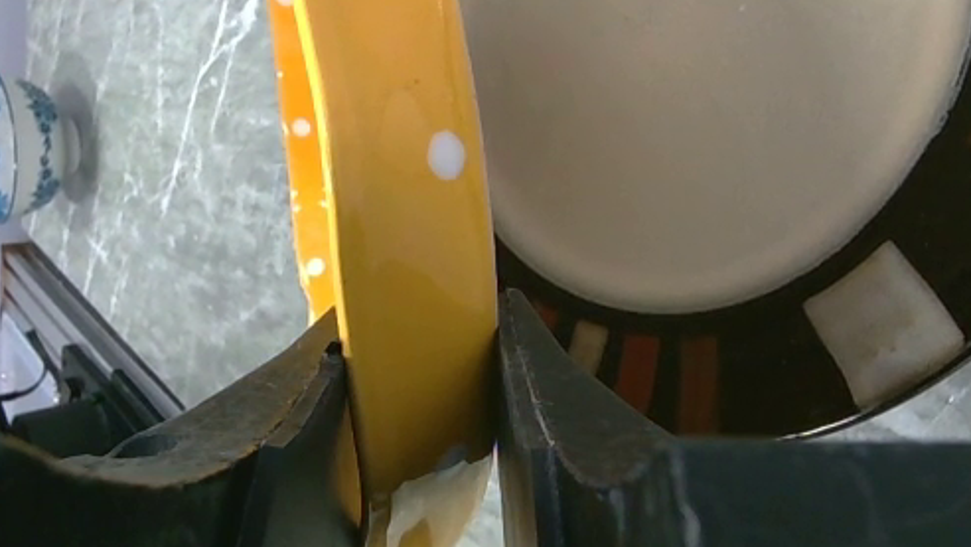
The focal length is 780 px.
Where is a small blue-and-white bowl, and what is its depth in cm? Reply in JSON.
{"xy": [24, 143], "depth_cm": 56.1}
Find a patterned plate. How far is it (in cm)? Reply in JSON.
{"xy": [823, 350], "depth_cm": 16.9}
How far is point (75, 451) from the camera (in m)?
0.540
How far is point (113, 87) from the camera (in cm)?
56.2
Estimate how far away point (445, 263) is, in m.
0.112
